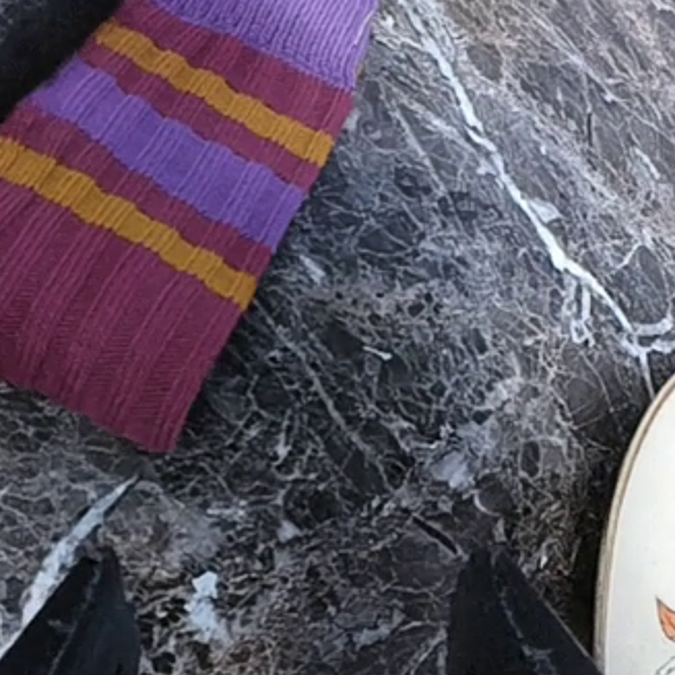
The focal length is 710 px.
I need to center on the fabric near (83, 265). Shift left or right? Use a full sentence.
The lateral correction needed for the fabric near (83, 265) is to the left.
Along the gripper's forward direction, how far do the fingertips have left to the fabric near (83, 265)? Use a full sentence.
Ignoring sideways offset, the fabric near (83, 265) is ahead of the fingertips along the gripper's pointing direction by 3.4 inches.
